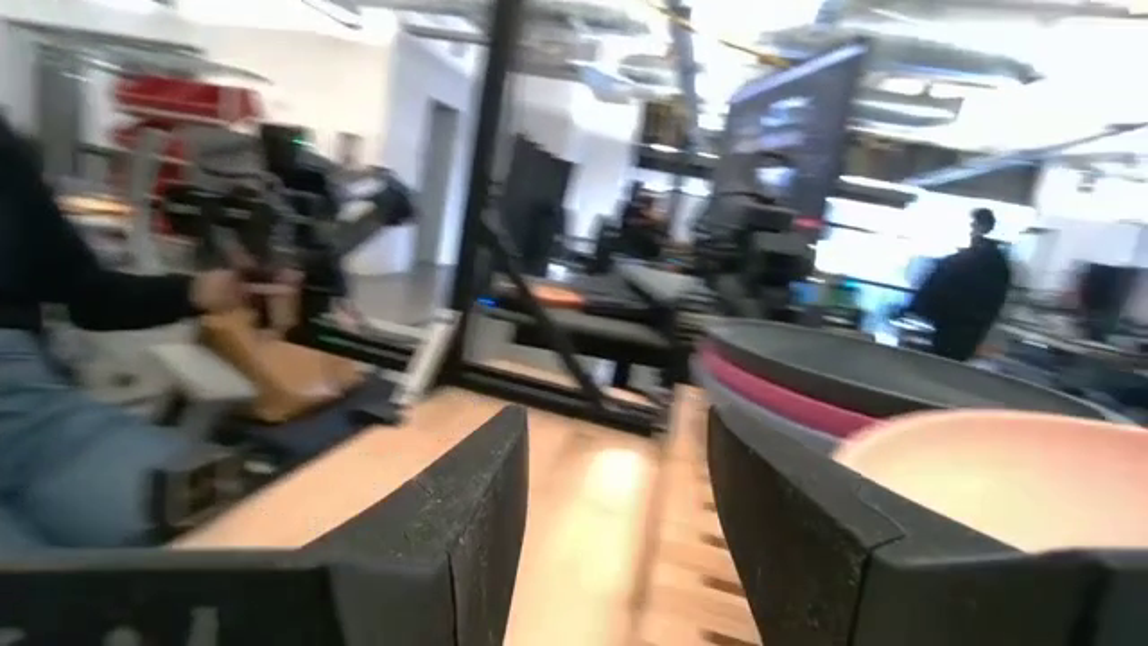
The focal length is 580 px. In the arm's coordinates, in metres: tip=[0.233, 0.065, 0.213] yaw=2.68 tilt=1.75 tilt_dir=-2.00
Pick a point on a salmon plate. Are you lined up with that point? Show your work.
Salmon plate: pixel (1014, 465)
Going straight down, the gripper lands: below the picture
Error right in the picture ≈ 0.152 m
Error up in the picture ≈ 0.087 m
Picture right, in the arm's axes = (cos(yaw), sin(yaw)) = (cos(2.68), sin(2.68)) = (-0.895, 0.445)
Picture up, in the arm's axes = (-sin(yaw), cos(yaw)) = (-0.445, -0.895)
Move = error right * picture right + error up * picture up = 0.152 * (-0.895, 0.445) + 0.087 * (-0.445, -0.895) = (-0.175, -0.010) m
Target = tip + move = (0.233, 0.065) + (-0.175, -0.010) = (0.058, 0.055) m
Distance to move = sqrt((-0.175)^2 + (-0.010)^2) = 0.175 m
Lined up (within 0.02 m)? 0.175 >= 0.02, so no
